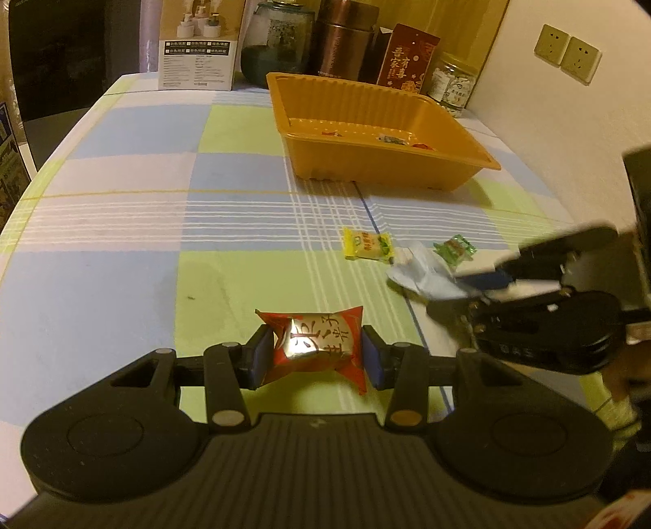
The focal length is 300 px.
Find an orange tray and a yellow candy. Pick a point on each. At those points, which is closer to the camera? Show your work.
Orange tray: pixel (407, 171), depth ≈ 31.1 cm
Yellow candy: pixel (368, 243), depth ≈ 25.4 cm
Compare the depths: 25.4 < 31.1
Closer: yellow candy
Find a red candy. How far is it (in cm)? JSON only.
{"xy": [315, 344], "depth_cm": 13.5}
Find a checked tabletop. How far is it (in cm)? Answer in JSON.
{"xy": [163, 204], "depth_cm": 24.6}
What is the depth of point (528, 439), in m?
0.044
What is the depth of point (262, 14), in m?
0.376
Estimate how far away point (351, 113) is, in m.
0.421
